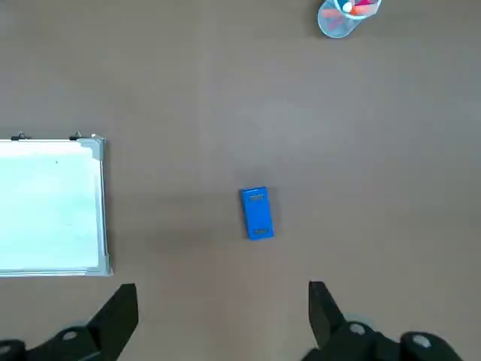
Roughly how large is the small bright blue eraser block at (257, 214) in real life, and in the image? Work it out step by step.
Physical span ≈ 10.8 cm
Opposite edges: (253, 188), (261, 238)
Span in the image = √((261 - 253)² + (238 - 188)²) = 51 px
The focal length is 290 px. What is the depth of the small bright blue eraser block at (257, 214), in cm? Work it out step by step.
Distance = focal length × physical span / span in the image = 290 × 10.8 / 51 = 61.4 cm
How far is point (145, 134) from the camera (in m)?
0.616
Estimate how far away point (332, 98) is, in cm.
62.1
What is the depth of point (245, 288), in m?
0.657
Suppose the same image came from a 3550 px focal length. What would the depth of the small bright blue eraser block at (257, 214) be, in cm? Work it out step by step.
Distance = focal length × physical span / span in the image = 3550 × 10.8 / 51 = 751.8 cm
